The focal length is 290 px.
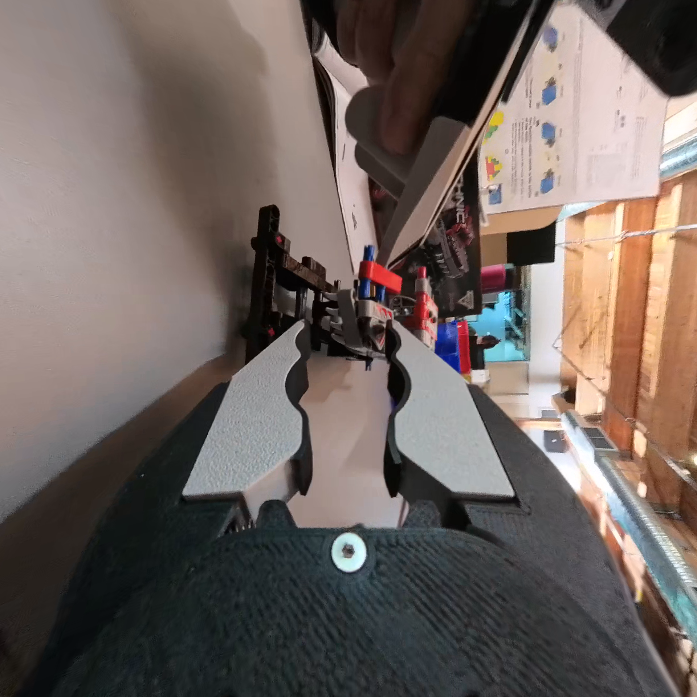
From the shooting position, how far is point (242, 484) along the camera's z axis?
64 millimetres

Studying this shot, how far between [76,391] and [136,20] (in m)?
0.141

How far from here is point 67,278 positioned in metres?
0.088

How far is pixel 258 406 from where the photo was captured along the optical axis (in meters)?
0.084

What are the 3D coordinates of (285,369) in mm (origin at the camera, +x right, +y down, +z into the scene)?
(-21, 7, 98)

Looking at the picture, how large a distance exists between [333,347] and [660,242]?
5958 mm

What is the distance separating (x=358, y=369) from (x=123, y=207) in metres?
0.255

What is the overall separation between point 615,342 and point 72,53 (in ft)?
20.910

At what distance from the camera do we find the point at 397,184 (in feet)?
0.525

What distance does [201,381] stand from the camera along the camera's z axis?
0.131 meters

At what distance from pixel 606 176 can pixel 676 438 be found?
517.0cm

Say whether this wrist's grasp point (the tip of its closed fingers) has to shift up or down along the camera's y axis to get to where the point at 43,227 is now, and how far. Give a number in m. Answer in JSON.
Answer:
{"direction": "up", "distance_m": 0.020}

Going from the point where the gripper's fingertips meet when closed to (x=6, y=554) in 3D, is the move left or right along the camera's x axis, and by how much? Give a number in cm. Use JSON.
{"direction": "left", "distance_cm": 8.5}

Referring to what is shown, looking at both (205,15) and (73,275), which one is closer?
(73,275)

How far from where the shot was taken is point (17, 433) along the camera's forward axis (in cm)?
7.6

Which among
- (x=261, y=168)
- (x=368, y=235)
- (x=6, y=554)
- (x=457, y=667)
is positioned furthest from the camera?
(x=368, y=235)

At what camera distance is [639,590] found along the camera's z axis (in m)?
4.331

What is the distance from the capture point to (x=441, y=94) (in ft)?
0.399

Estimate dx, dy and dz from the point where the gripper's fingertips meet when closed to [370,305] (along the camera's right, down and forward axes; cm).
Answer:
(1.1, -0.6, -1.3)

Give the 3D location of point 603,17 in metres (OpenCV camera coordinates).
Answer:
(0.123, -0.159, 0.141)

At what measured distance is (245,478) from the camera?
0.065 metres

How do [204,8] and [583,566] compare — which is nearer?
[583,566]

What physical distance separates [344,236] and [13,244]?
10.30 inches

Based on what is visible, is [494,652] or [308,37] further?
[308,37]

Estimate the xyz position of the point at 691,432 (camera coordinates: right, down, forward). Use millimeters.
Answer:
(4300, 1050, 3671)

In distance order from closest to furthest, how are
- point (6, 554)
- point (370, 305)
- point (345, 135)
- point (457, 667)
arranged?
point (457, 667) < point (6, 554) < point (370, 305) < point (345, 135)

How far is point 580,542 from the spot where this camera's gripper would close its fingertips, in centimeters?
11.8
